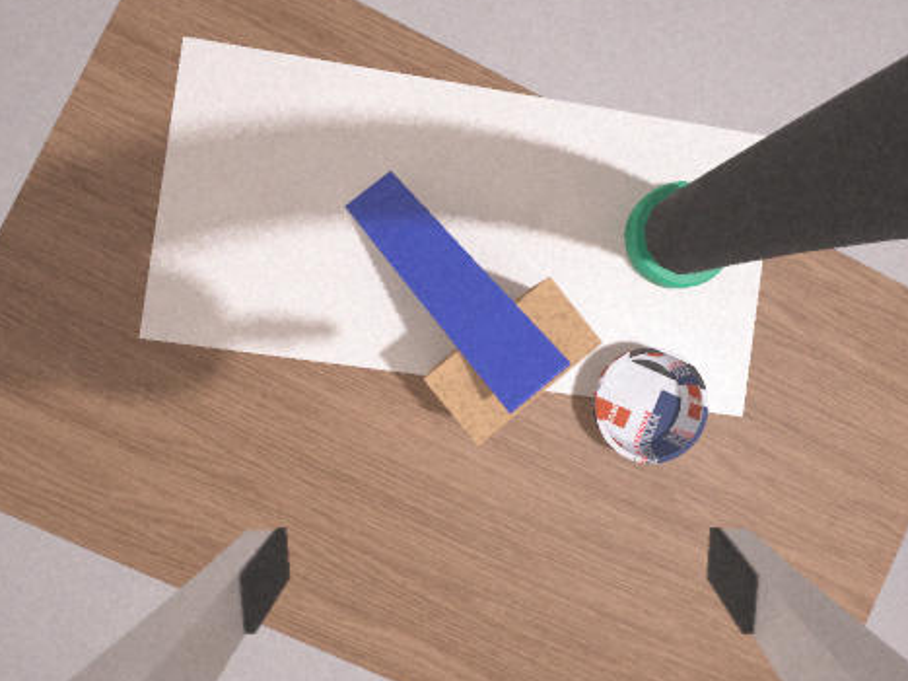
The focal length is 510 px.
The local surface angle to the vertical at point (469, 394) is 90 degrees.
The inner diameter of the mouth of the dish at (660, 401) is 3 inches.
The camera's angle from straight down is 1 degree.
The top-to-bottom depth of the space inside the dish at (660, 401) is 1 inch.
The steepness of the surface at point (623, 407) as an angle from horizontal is 0 degrees.
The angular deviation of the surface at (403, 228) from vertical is 59 degrees.
